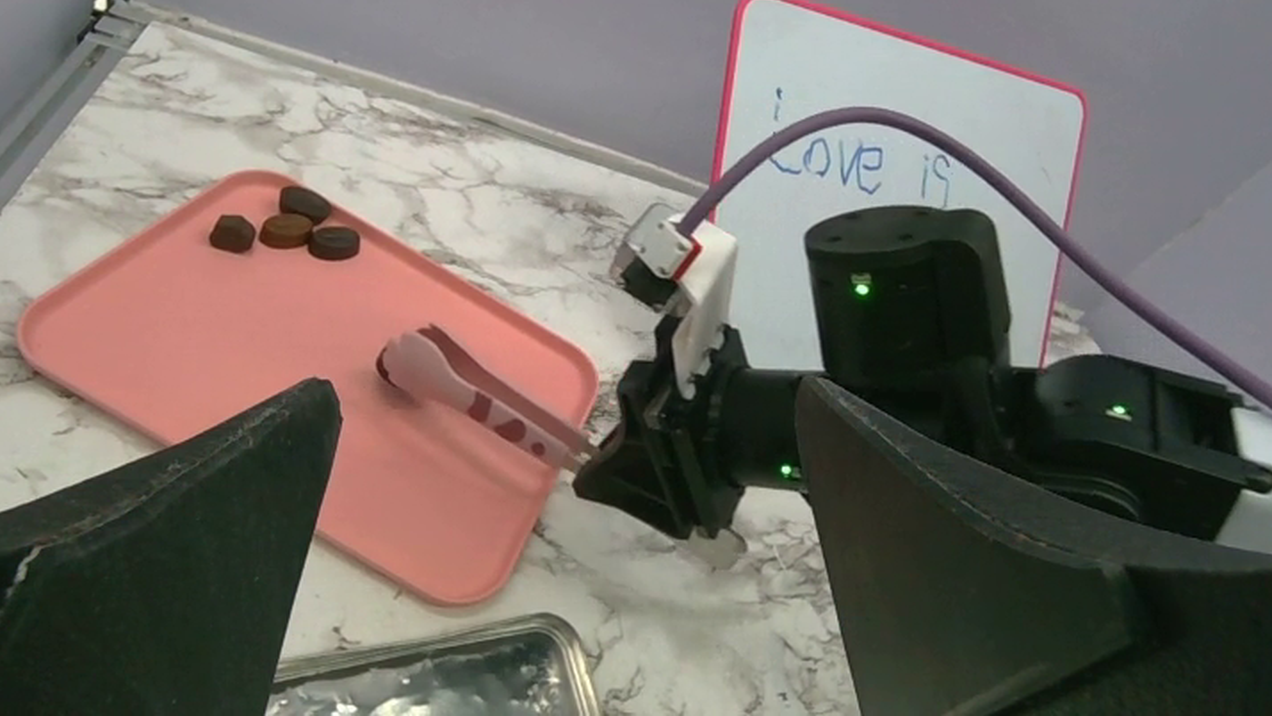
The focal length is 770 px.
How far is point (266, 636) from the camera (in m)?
0.116
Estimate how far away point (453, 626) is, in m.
0.414
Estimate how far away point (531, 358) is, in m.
0.561
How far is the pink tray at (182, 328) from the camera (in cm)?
48.2
